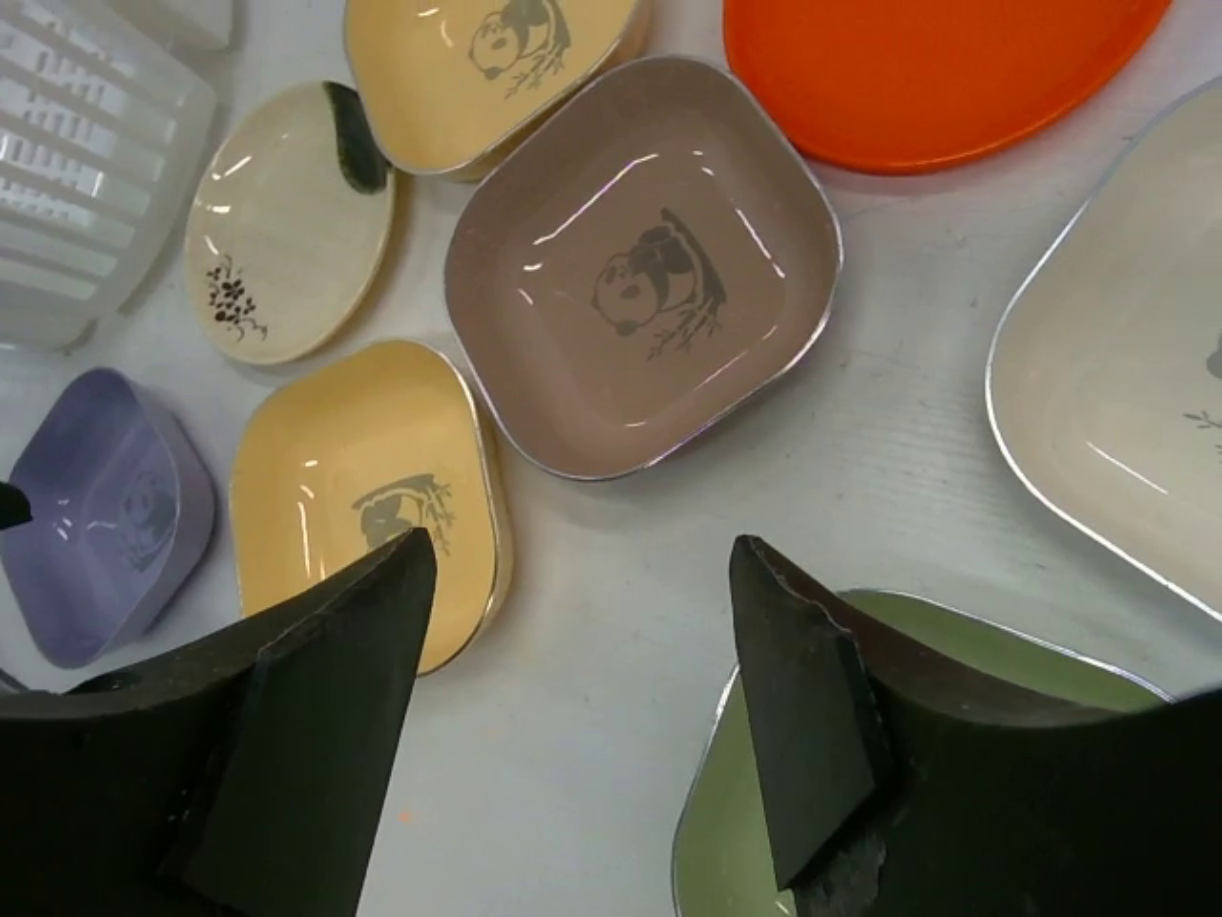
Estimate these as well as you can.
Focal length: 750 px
The width of the brown plate at x=642, y=268 is fourteen centimetres.
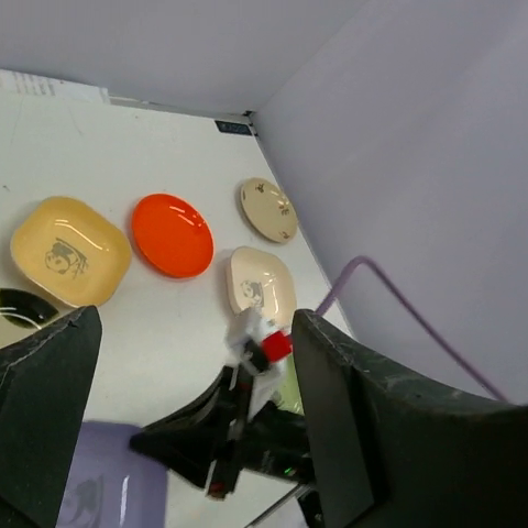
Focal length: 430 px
The width of the plate at x=172, y=233 is fifteen centimetres.
